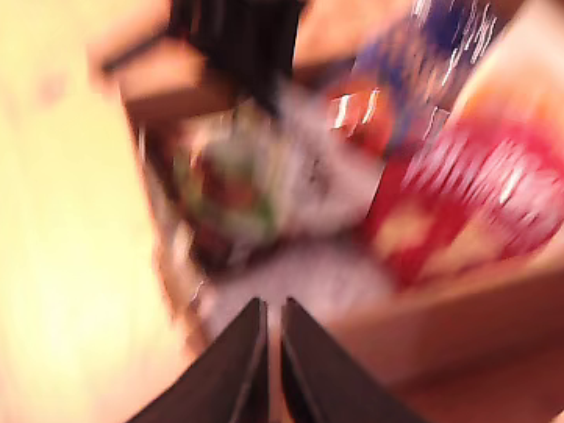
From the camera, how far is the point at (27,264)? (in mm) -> 407 mm
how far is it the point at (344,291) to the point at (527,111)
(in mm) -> 129 mm
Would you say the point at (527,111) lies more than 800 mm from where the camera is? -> no
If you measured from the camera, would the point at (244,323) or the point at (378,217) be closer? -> the point at (244,323)
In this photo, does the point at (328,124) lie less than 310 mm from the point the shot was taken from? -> no
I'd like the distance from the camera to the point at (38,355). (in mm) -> 362 mm
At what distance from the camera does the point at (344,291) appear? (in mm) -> 374 mm
